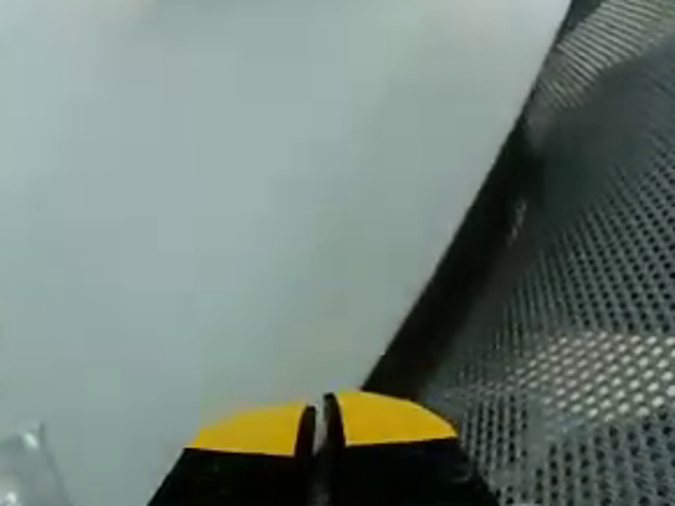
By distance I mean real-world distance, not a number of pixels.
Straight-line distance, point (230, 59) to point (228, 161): 45 millimeters.
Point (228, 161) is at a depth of 161 millimeters.
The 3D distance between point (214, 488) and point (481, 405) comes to 89 millimeters.
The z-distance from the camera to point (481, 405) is 140 millimeters.
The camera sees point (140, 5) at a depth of 188 millimeters.
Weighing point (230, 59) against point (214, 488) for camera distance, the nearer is point (214, 488).
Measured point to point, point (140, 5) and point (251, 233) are 125 millimeters apart.
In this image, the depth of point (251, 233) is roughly 153 millimeters.
